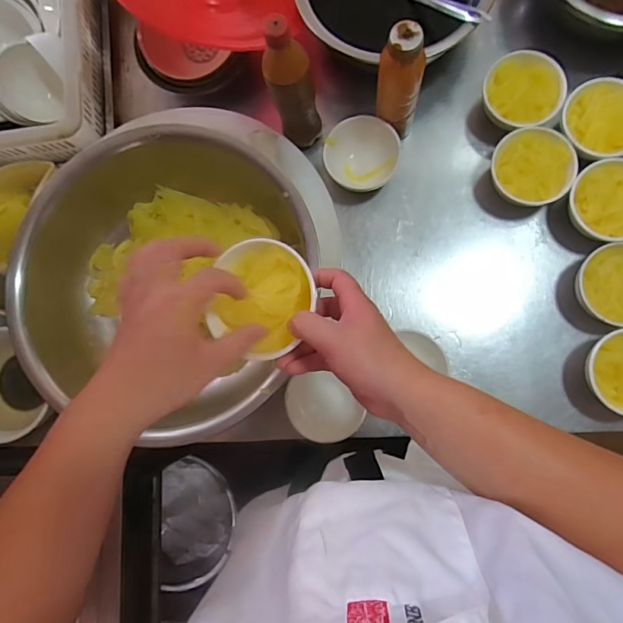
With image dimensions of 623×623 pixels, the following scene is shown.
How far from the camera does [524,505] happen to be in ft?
1.06

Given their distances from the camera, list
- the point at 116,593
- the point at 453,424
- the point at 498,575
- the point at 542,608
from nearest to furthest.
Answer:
1. the point at 542,608
2. the point at 498,575
3. the point at 453,424
4. the point at 116,593

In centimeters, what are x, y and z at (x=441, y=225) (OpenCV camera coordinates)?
(19.7, -13.1, 68.4)

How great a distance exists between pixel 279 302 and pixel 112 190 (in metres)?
0.43

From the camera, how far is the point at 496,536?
30.2 cm

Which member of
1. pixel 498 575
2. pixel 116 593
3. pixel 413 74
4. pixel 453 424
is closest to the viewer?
pixel 498 575

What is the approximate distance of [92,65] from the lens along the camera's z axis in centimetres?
73.5

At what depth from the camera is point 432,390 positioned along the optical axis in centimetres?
34.9

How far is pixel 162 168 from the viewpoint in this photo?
70.7cm

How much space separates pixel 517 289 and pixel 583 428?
0.711ft

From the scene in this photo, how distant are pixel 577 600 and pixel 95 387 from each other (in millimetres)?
330

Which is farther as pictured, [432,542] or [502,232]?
[502,232]

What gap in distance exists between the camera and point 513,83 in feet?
2.06

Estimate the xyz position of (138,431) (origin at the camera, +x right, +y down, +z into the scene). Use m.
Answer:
(-0.130, 0.091, 0.339)

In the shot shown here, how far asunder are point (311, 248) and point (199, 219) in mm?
202

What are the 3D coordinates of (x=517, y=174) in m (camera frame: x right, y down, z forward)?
(0.293, -0.195, 0.638)

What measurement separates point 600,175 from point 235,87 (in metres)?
0.56

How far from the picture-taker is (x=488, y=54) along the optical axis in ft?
2.32

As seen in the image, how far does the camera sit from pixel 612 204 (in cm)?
61.7

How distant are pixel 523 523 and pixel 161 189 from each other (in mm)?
585

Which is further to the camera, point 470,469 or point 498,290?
point 498,290

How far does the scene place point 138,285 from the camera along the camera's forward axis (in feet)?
1.19

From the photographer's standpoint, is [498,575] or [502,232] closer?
[498,575]
